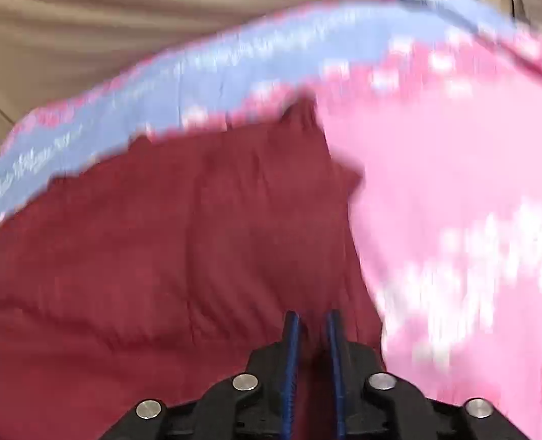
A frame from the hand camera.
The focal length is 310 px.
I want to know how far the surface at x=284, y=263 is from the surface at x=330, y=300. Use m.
Estimated: 0.029 m.
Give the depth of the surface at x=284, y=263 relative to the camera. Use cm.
Its depth is about 15.3 cm.
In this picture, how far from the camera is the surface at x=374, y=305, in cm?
14.1 cm from the camera.
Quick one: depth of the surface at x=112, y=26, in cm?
46.1 cm.
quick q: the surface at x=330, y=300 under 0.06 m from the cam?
Nope
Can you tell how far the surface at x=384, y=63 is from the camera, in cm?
Around 32.6 cm.
